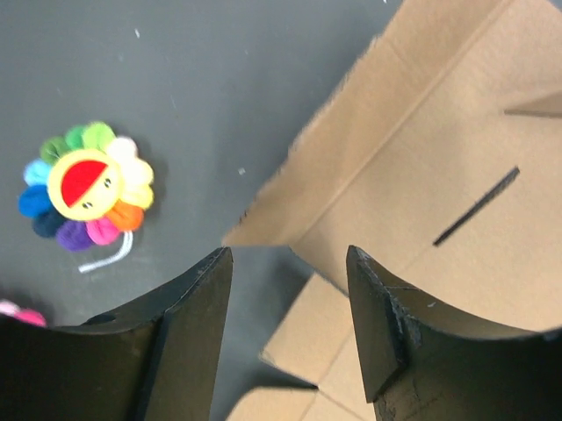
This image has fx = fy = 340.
the rainbow flower toy left or right of hand = left
viewer distance to the slit (centimetres) = 19
required lateral move for the slit = right
the rainbow flower toy forward separation from fingertips along the approach axis (centimetres) = 5
